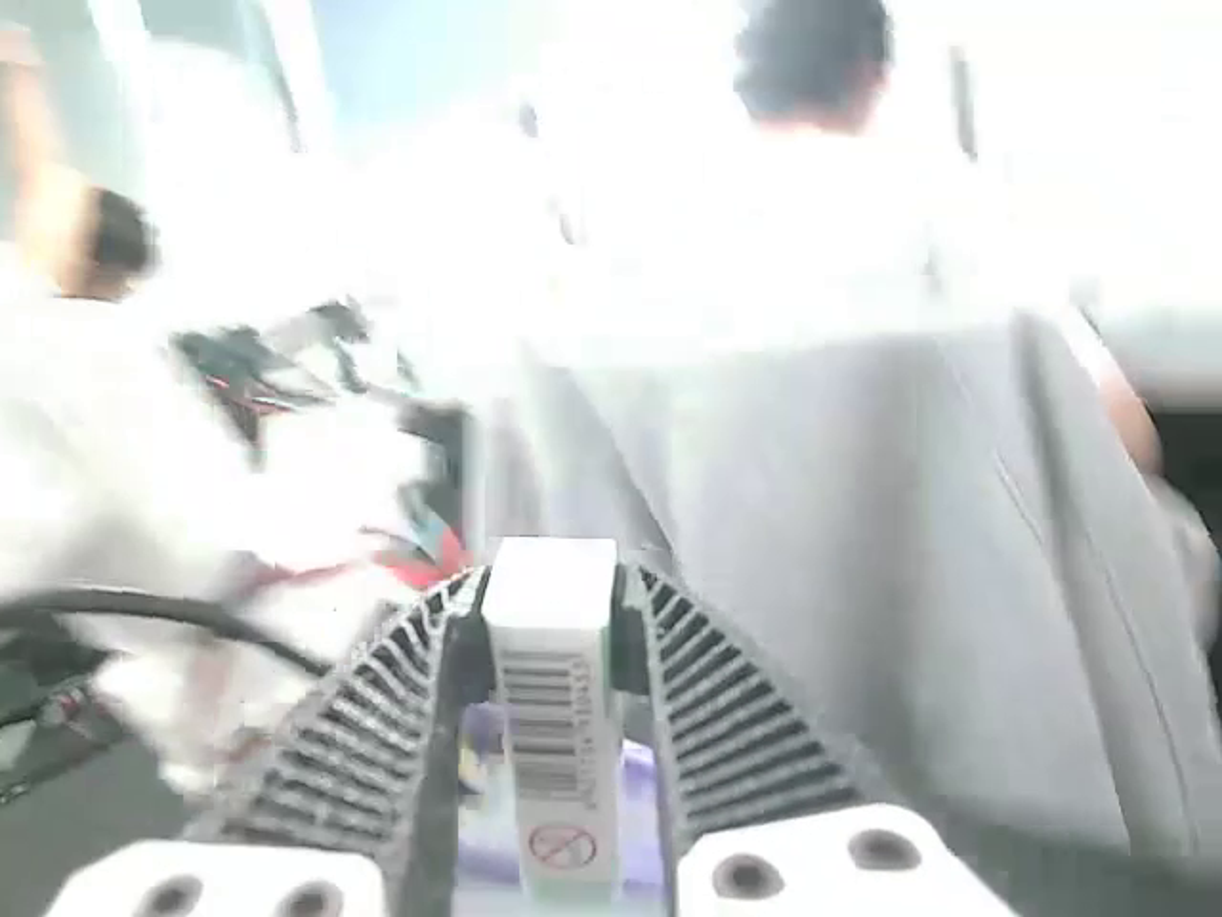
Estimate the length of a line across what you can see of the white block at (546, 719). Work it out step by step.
True size ≈ 1.6 cm
Opposite edges: (508, 721), (619, 718)
Size in pixels = √((619 - 508)² + (721 - 718)²) = 111 px
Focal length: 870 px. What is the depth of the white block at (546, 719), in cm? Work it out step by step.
Distance from the camera = focal length · true size / size in pixels = 870 · 1.6 / 111 = 12.5 cm
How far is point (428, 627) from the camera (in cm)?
11.4
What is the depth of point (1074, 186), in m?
1.594
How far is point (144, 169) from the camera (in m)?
2.628
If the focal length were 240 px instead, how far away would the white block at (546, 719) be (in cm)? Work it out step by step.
Distance from the camera = focal length · true size / size in pixels = 240 · 1.6 / 111 = 3.5 cm
